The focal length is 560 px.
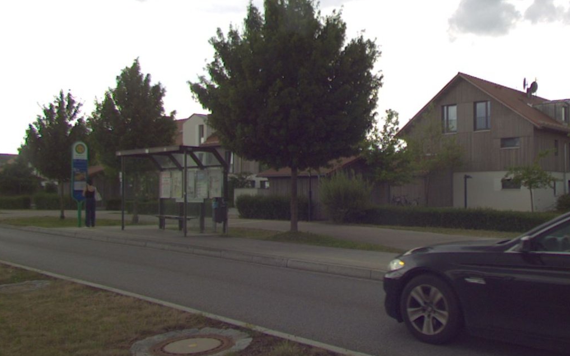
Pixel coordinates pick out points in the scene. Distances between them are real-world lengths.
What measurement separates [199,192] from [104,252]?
4797 millimetres

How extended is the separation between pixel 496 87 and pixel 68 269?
126 feet

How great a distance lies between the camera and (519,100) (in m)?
41.9

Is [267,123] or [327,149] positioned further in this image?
[327,149]

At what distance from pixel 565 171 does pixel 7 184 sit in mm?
53829

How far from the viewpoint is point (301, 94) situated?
13.5 meters

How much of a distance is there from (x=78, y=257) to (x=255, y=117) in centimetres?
497

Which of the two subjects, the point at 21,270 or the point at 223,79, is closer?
the point at 21,270

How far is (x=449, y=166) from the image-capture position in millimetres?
41246

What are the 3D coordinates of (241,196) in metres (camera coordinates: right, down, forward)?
(-2.11, 0.87, 28.05)

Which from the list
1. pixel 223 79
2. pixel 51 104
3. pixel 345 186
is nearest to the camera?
pixel 223 79

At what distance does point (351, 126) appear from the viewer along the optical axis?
14.5 metres

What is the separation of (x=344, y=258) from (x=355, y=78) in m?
5.72

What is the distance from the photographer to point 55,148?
28903mm

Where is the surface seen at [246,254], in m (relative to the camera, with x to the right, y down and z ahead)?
(-0.79, 1.56, 11.86)

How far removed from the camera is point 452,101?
41367 mm

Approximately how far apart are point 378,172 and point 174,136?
30.4 ft

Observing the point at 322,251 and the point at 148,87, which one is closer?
the point at 322,251

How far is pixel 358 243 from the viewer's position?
14.3 m

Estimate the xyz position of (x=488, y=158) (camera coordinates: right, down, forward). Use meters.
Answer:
(14.72, -1.34, 39.13)

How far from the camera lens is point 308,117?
13.6 metres

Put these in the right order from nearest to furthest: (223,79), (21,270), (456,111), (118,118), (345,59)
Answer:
(21,270), (345,59), (223,79), (118,118), (456,111)

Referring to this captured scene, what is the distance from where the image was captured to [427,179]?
38560 mm
